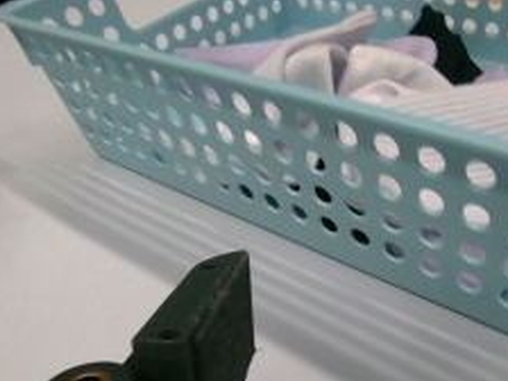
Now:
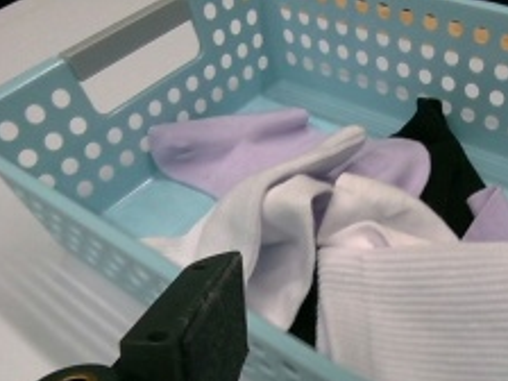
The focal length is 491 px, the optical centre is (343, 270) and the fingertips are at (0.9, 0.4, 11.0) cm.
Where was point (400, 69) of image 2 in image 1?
out of view
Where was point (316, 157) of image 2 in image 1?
[332, 31]
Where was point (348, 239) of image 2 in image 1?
[364, 97]
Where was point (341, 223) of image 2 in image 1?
[357, 84]
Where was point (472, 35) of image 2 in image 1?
out of view
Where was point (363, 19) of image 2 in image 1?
out of view
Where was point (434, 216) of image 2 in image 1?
[442, 78]
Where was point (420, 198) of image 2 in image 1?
[429, 65]
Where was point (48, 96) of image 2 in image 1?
[86, 1]
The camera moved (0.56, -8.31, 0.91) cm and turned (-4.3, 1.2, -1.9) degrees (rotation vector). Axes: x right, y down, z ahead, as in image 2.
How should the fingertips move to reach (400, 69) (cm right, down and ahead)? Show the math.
In image 1: out of view, so can't triangulate
Depth ≈ 29.4 cm
Right of the camera = (x - centre x) · depth / focal length = (400 - 343) · 29.4 / 491 = 3.4 cm
Down from the camera = (y - centre y) · depth / focal length = (69 - 270) · 29.4 / 491 = -12.0 cm
Offset = (right, down, depth) - fingertips = (3.4, -12.0, 29.4) - (0.9, 0.4, 11.0) = (2.5, -12.4, 18.4) cm
Would the fingertips close on that exact spot? no
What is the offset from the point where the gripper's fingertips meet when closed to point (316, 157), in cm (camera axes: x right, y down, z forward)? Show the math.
In image 1: (332, 31)
Lens distortion: small
Corrected for the turn = (332, 31) rotated by (4.3, -1.2, 1.9) degrees = (330, -17)
Parallax in y = -17 - 157 = -174 px
Pixels from centre = -17 - 270 = -287 px
Depth = (focal length · move down - pixels from centre · move ahead) / parallax = (491 · (-8.31) - (-287) · 0.91) / (-174) = (-4080.21 - (-261.17)) / (-174) = -3819.04 / (-174) = 21.9 cm
Right of the camera = (x - centre x) · depth / focal length = (316 - 343) · 21.9 / 491 = -1.2 cm
Down from the camera = (y - centre y) · depth / focal length = (157 - 270) · 21.9 / 491 = -5.0 cm
Offset = (right, down, depth) - fingertips = (-1.2, -5.0, 21.9) - (0.9, 0.4, 11.0) = (-2.1, -5.4, 10.9) cm
Would the fingertips close on that exact spot? no
